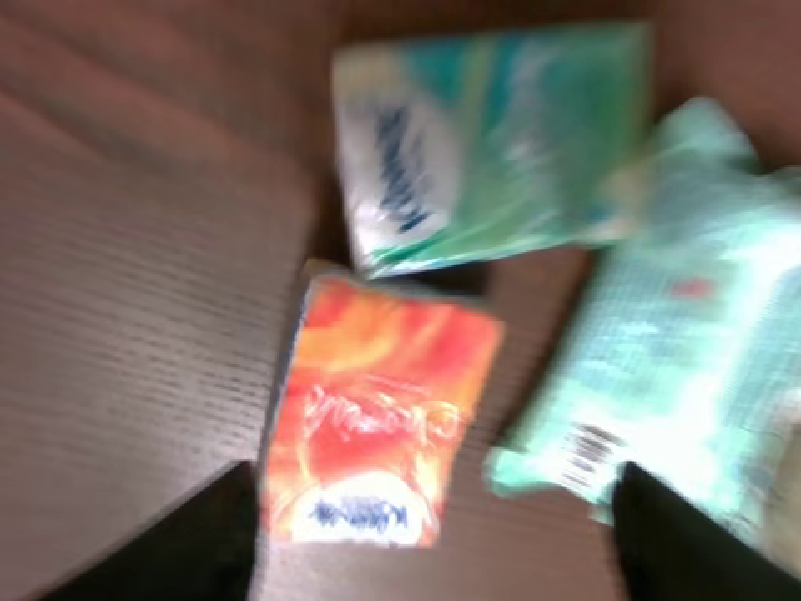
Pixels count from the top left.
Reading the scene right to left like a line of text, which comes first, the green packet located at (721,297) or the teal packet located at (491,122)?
the green packet
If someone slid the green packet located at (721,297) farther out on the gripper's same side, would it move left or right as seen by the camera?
right
